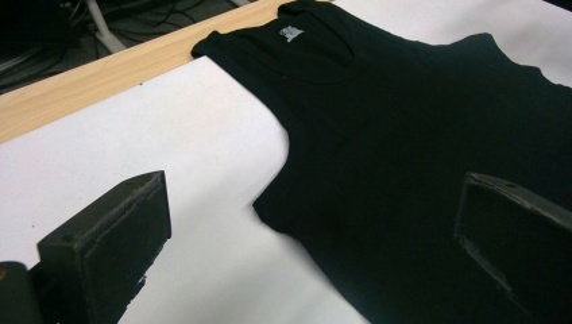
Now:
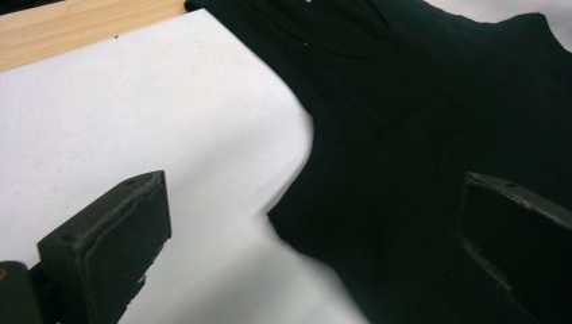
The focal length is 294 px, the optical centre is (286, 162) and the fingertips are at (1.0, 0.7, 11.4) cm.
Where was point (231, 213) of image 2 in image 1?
[226, 207]
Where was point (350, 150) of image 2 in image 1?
[317, 156]
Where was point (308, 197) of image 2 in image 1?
[283, 192]
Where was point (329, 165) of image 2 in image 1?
[300, 168]
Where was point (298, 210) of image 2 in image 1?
[276, 201]
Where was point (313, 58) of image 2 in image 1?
[291, 88]
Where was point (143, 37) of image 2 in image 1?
[160, 82]
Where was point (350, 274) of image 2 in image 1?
[315, 248]
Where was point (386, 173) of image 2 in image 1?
[346, 172]
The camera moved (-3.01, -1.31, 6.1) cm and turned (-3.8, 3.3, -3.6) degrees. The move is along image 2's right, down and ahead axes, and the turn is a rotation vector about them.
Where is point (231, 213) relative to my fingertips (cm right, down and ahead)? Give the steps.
Match in image 1: (226, 207)
Lens distortion: small
Corrected for the turn = (226, 207) rotated by (3.8, -3.3, 3.6) degrees = (207, 183)
Parallax in y = 183 - 213 = -30 px
Pixels from centre = 183 - 162 = 21 px
Depth = (focal length * move down - pixels from centre * move ahead) / parallax = (294 * (-1.31) - 21 * 6.1) / (-30) = (-385.14 - 128.1) / (-30) = -513.24 / (-30) = 17.1 cm
Right of the camera = (x - centre x) * depth / focal length = (231 - 286) * 17.1 / 294 = -3.2 cm
Down from the camera = (y - centre y) * depth / focal length = (213 - 162) * 17.1 / 294 = 3.0 cm
Offset = (right, down, depth) - fingertips = (-3.2, 3.0, 17.1) - (1.0, 0.7, 11.4) = (-4.2, 2.3, 5.7) cm
Would the fingertips close on that exact spot? no
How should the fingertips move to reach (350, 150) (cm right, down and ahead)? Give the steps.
Match in image 1: (317, 156)
Lens distortion: small
Corrected for the turn = (317, 156) rotated by (3.8, -3.3, 3.6) degrees = (301, 138)
Parallax in x = 301 - 350 = -49 px
Pixels from centre = 301 - 286 = 15 px
Depth = (focal length * move right - pixels from centre * move ahead) / parallax = (294 * (-3.01) - 15 * 6.1) / (-49) = (-884.94 - 91.5) / (-49) = -976.44 / (-49) = 19.9 cm
Right of the camera = (x - centre x) * depth / focal length = (350 - 286) * 19.9 / 294 = 4.3 cm
Down from the camera = (y - centre y) * depth / focal length = (150 - 162) * 19.9 / 294 = -0.8 cm
Offset = (right, down, depth) - fingertips = (4.3, -0.8, 19.9) - (1.0, 0.7, 11.4) = (3.3, -1.5, 8.5) cm
Would the fingertips close on that exact spot? no
